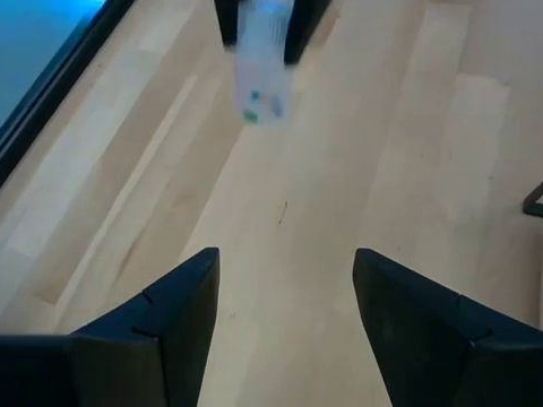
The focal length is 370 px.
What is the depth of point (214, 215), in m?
0.349
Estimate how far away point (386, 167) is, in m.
0.338
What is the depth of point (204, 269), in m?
0.091
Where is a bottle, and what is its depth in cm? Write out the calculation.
Position in the image: (264, 79)
Edges: (235, 61), (283, 61)
Span in pixels = 283 - 235 = 48 px
Physical span ≈ 2.6 cm
Distance = focal length × physical span / span in pixels = 370 × 2.6 / 48 = 20.0 cm
